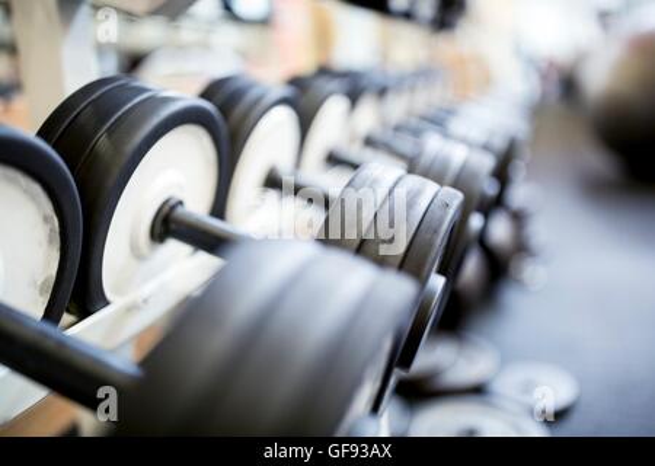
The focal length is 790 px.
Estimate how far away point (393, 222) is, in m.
0.571
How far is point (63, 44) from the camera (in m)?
0.662
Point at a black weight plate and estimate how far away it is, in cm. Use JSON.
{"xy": [124, 163], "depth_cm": 58.6}
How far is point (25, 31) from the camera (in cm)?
67.0
